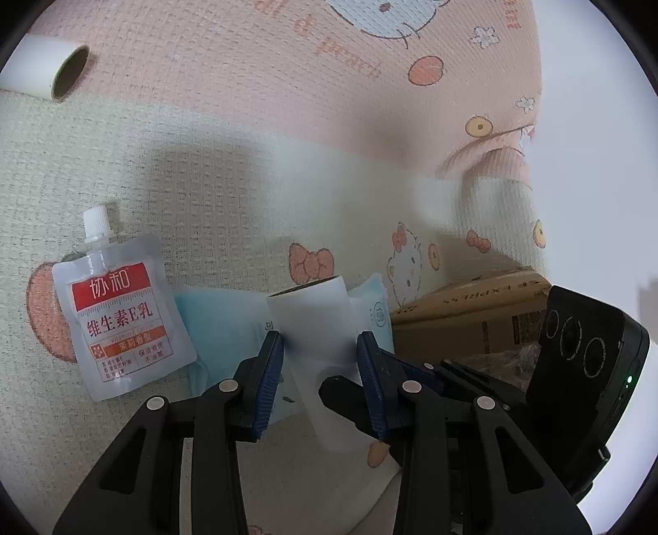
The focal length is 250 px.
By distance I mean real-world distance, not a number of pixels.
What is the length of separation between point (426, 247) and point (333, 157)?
26.3cm

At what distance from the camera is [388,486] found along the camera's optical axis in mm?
246

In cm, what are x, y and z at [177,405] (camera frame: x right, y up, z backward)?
(-5.2, -4.5, -6.9)

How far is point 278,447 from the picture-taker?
166 mm

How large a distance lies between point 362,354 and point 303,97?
0.877 feet

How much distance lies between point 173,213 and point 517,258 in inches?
21.79

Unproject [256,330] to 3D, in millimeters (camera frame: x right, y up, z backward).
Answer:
(-49, -39, -174)

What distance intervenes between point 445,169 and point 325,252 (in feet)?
1.310

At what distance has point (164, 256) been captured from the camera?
13.9cm

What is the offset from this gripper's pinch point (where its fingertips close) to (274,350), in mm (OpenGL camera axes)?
(-22, 2, 25)

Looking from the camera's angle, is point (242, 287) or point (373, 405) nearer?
point (373, 405)

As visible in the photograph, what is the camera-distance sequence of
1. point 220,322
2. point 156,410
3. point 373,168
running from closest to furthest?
point 156,410 < point 220,322 < point 373,168

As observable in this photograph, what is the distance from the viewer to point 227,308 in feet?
0.536

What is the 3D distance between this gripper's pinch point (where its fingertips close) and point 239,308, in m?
0.072

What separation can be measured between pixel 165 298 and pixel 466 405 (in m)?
0.160

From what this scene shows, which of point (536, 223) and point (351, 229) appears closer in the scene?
point (351, 229)

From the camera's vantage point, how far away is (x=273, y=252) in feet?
0.672

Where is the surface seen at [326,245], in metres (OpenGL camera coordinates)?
(0.002, 0.030, -0.253)

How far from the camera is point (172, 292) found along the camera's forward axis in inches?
5.31

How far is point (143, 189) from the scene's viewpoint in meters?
0.131

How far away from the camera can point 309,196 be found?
0.247m

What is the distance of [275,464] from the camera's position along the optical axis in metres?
0.159

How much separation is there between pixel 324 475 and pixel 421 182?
1.697 feet

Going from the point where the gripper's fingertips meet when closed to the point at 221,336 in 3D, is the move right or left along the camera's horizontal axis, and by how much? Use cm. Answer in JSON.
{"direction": "left", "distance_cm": 6.8}

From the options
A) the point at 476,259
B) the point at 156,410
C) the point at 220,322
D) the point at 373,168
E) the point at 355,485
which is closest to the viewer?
the point at 156,410

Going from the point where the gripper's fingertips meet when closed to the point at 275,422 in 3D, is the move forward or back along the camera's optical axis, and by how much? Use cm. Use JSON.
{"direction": "forward", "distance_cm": 3.9}

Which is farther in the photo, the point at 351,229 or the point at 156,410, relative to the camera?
the point at 351,229
